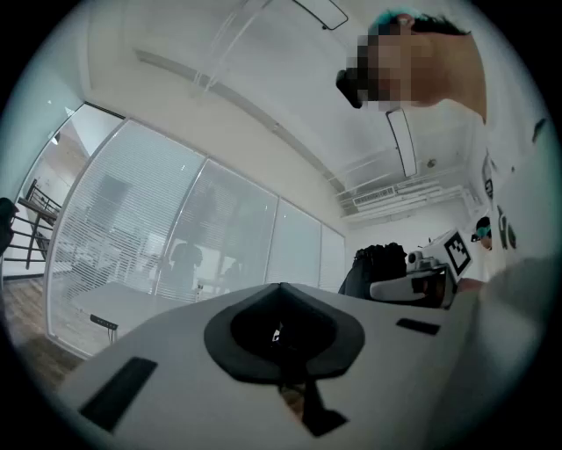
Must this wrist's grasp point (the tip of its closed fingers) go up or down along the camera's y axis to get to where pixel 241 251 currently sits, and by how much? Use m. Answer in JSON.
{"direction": "down", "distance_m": 0.264}

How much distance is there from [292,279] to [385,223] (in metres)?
2.822

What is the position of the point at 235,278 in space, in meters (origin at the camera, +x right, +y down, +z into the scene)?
(-0.482, 0.584, 1.308)

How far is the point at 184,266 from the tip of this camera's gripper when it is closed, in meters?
1.316

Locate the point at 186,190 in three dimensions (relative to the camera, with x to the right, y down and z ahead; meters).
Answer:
(-0.965, -0.338, 1.165)

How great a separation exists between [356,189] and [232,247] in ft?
10.285

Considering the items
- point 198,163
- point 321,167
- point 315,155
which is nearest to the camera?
point 198,163

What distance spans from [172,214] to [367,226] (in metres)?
3.938

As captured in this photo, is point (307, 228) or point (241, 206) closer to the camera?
point (241, 206)

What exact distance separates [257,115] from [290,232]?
2.121 m

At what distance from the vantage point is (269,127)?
213.7 cm

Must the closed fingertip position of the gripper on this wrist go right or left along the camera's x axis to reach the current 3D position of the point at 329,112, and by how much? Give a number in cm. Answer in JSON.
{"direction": "right", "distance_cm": 75.0}

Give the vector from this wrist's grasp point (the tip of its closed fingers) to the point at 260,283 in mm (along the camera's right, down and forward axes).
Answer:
(-253, 655, 1360)

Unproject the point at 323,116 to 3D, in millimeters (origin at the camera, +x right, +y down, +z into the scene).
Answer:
(677, -1711, 1725)

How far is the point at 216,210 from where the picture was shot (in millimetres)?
1338

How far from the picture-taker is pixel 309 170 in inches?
109.07

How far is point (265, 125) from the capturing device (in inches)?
83.12

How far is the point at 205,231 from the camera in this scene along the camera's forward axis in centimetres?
121.9

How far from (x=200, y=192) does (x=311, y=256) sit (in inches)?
72.76

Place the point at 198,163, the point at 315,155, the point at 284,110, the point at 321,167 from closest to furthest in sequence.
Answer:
the point at 198,163 < the point at 284,110 < the point at 315,155 < the point at 321,167

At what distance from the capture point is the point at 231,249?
135.5 centimetres

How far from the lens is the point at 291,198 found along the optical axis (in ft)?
7.031

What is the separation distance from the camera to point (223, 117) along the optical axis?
159.1cm

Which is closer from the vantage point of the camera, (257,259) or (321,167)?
(257,259)

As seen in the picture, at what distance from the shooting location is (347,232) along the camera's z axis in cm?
337.4

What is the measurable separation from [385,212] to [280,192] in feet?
8.160

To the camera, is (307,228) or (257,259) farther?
(307,228)
